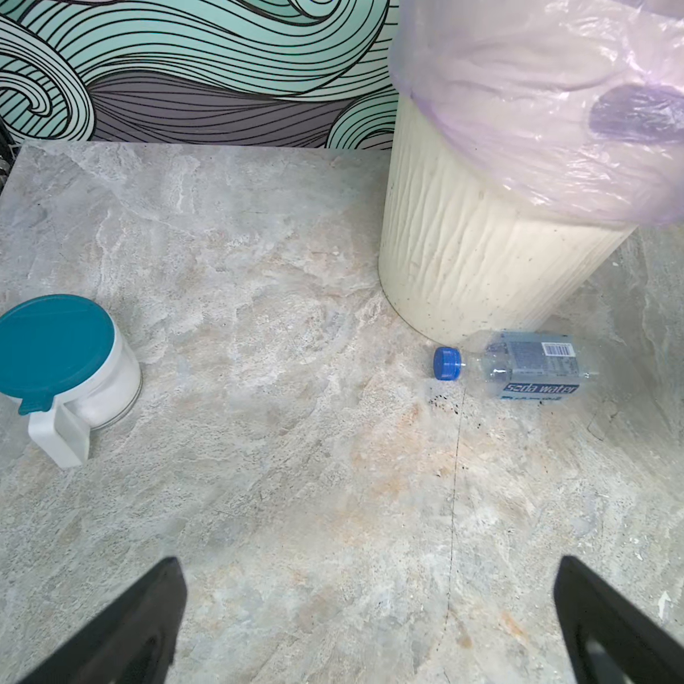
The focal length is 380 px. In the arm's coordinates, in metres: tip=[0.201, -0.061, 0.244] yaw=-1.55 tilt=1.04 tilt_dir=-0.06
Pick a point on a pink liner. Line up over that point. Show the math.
Pink liner: at (601, 117)
Spot straight below the gripper: (324, 604)
Gap right in the image ≈ 0.129 m
Gap up in the image ≈ 0.205 m
Image right, in the arm's axes = (cos(yaw), sin(yaw)) = (cos(-1.55), sin(-1.55)) = (0.021, -1.000)
Image up, in the arm's axes = (-sin(yaw), cos(yaw)) = (1.000, 0.021)
Move = gap right × image right + gap up × image up = 0.129 × (0.021, -1.000) + 0.205 × (1.000, 0.021) = (0.208, -0.125) m
Target = tip + move = (0.201, -0.061) + (0.208, -0.125) = (0.409, -0.186) m
Distance to move = √(0.208² + (-0.125)²) = 0.243 m
Lined up to begin with (within 0.02 m)? 0.243 ≥ 0.02, so no
